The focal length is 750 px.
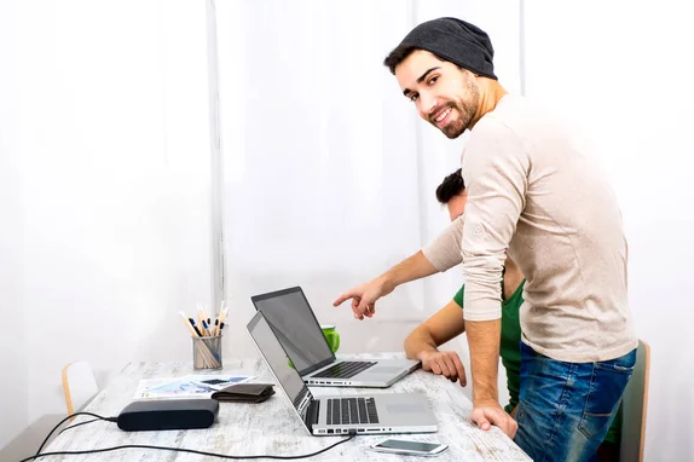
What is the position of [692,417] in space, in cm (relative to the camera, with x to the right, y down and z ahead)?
(127, 68, 277)

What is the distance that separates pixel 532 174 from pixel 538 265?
0.67 feet

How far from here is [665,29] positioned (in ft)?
9.52

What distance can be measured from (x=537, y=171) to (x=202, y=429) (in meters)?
0.86

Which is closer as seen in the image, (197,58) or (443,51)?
(443,51)

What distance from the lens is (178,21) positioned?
2.86 m

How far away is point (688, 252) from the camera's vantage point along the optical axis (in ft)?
9.28

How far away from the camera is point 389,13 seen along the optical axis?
9.56 ft

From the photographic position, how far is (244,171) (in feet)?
9.41

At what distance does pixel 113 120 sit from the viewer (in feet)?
9.33

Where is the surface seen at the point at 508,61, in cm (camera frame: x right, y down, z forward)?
(64, -67, 298)

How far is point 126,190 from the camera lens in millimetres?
2846

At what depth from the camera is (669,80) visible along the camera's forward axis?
2905 mm

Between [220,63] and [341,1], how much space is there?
52 centimetres

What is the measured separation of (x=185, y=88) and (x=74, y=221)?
0.65 m

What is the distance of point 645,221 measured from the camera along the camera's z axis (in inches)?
116

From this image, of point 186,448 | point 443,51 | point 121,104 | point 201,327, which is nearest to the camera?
point 186,448

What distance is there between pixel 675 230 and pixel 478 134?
1.64 m

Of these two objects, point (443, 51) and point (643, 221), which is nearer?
point (443, 51)

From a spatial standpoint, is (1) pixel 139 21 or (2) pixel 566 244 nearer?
(2) pixel 566 244

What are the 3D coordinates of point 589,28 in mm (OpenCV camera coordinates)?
(964, -805, 3008)

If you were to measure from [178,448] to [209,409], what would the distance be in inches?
6.4

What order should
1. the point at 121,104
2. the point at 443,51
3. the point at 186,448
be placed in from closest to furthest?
the point at 186,448 < the point at 443,51 < the point at 121,104
